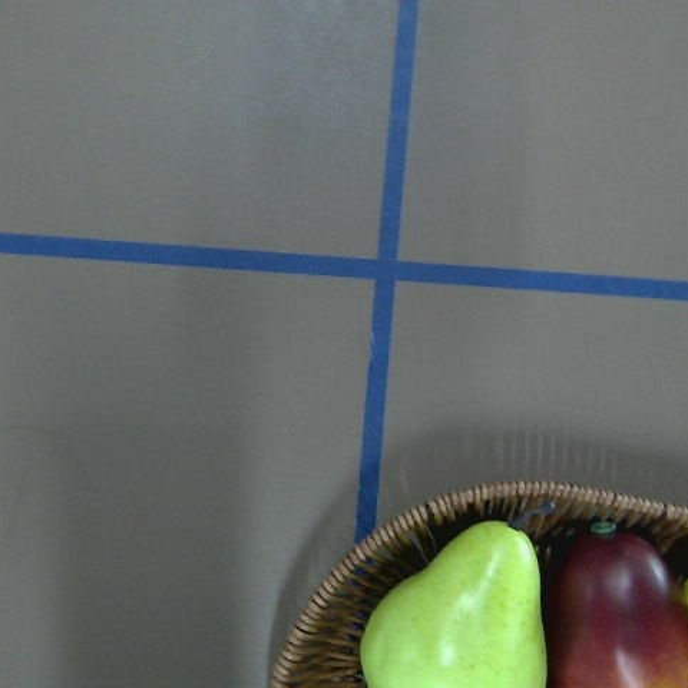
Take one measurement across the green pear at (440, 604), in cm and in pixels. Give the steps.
True size ≈ 6.6 cm
Edges: (379, 604), (539, 604)
Apparent size = 539 − 379 = 160 px
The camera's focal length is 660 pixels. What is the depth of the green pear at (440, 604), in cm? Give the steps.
Distance = focal length × true size / apparent size = 660 × 6.6 / 160 = 27.2 cm
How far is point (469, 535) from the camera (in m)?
0.28
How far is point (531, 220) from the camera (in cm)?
33.4
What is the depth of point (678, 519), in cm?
28.8
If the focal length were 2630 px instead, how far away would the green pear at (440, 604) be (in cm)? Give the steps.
Distance = focal length × true size / apparent size = 2630 × 6.6 / 160 = 108.5 cm
